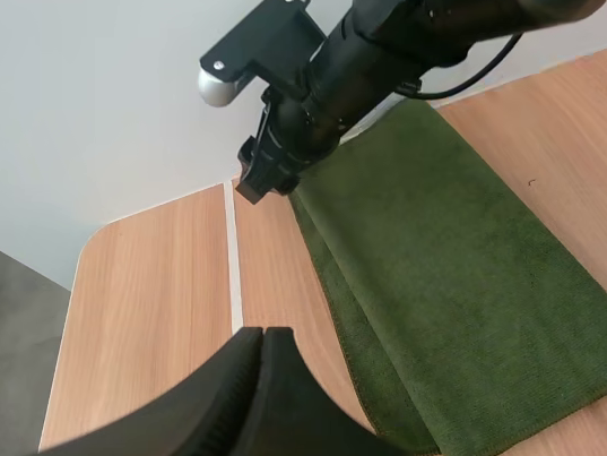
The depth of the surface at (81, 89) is 43.7 centimeters.
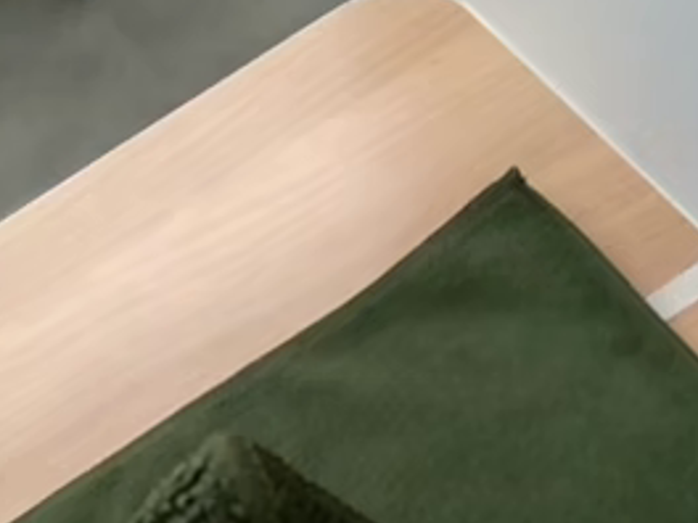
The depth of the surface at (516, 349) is 37.2 centimeters.
